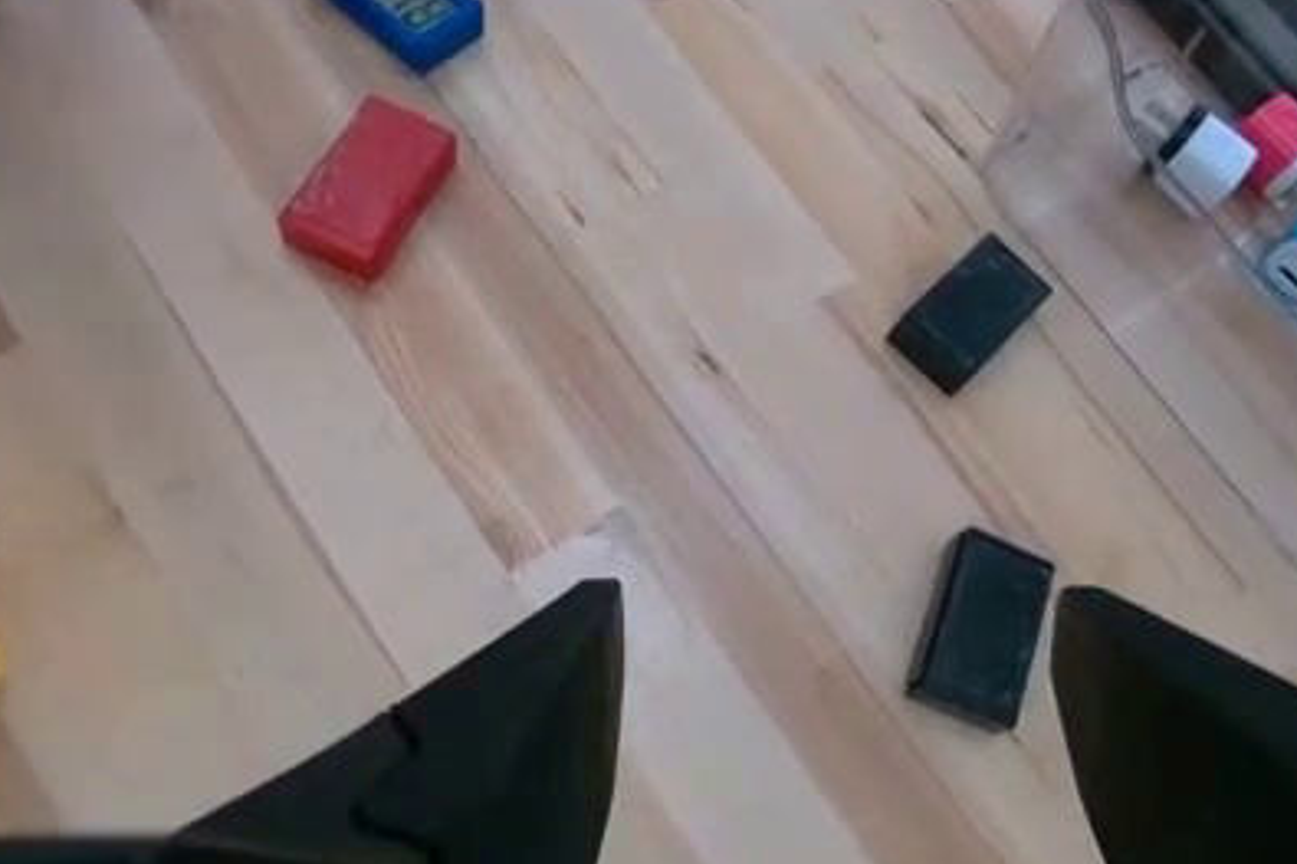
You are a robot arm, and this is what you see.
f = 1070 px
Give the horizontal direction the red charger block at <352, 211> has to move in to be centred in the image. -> right
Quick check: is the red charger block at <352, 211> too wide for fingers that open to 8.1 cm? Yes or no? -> No
